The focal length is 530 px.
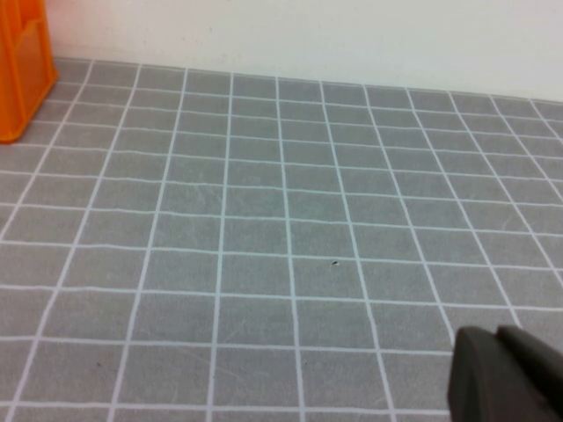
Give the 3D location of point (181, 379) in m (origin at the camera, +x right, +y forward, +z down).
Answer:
(-0.052, 0.286, 0.084)

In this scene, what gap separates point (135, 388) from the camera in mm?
279

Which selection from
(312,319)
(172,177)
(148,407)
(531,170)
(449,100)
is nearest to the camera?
(148,407)

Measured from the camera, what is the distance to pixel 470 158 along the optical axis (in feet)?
1.60

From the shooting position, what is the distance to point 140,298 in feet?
1.06

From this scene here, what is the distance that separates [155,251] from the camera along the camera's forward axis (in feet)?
1.16

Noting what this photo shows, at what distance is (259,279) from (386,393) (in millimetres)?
105

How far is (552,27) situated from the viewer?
546mm

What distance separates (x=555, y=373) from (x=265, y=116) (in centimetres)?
43.5

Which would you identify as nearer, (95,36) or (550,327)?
(550,327)

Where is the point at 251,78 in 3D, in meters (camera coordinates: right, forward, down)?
(-0.030, 0.557, -0.150)

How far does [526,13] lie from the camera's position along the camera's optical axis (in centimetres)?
53.7

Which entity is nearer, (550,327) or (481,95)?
(550,327)

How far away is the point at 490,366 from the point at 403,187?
0.36m

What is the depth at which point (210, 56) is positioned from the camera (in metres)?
0.55

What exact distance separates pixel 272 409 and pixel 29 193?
0.771 ft

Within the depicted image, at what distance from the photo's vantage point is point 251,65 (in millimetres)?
562

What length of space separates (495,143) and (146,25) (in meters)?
0.36

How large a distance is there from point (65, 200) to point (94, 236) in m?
0.04

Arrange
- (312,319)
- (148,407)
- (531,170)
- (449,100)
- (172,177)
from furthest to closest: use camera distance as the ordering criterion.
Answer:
1. (449,100)
2. (531,170)
3. (172,177)
4. (312,319)
5. (148,407)

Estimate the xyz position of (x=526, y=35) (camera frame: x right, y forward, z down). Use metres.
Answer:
(0.252, 0.551, -0.192)

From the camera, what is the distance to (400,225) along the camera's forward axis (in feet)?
1.33

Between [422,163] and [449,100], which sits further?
[449,100]
